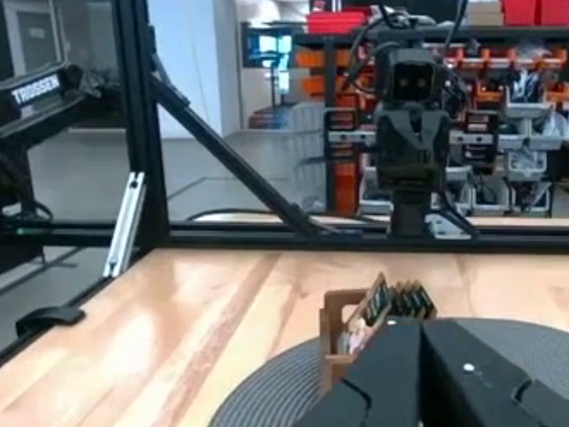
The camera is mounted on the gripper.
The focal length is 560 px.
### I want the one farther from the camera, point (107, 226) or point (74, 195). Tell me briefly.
Probably point (74, 195).

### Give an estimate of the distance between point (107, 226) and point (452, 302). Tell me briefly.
Around 50 cm, point to point.

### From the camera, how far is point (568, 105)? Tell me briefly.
197 cm or so.

